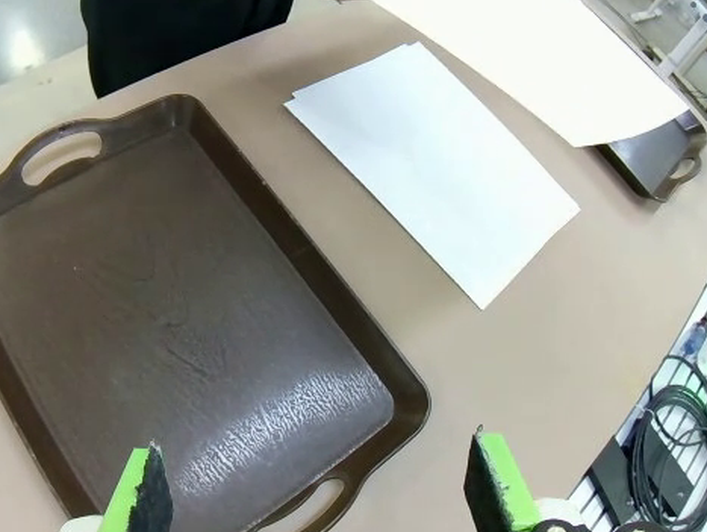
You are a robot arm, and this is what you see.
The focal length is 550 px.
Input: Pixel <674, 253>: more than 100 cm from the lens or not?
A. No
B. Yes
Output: A.
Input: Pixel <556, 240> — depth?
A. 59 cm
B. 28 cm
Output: A.
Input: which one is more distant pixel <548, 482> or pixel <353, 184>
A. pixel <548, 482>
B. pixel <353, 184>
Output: B.
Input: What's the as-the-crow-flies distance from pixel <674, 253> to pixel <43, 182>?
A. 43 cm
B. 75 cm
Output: B.
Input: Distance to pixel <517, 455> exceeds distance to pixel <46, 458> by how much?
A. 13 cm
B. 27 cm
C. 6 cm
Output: A.
